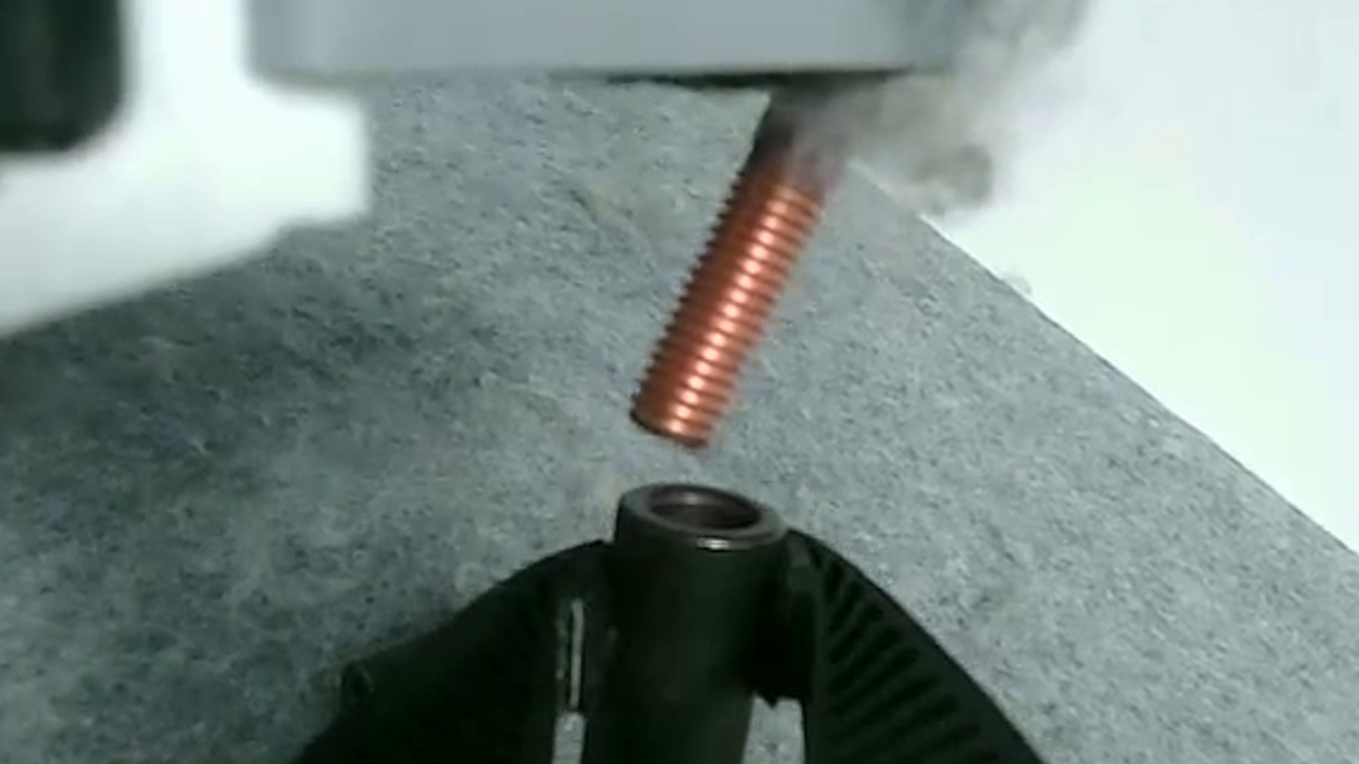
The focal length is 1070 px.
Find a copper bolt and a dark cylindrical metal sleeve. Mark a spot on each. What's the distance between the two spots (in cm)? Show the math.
Copper bolt: at (777, 198), depth ≈ 11.0 cm
Dark cylindrical metal sleeve: at (698, 550), depth ≈ 12.0 cm
Offset in the image plane ≈ 3.9 cm
Depth offset = 12.0 - 11.0 = 1.0 cm
Distance = sqrt(offset in the image plane^2 + depth offset^2) = sqrt(3.9^2 + 1.0^2) = 4.0 cm
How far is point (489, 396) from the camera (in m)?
0.29
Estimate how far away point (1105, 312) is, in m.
0.46
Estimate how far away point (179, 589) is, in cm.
21.3
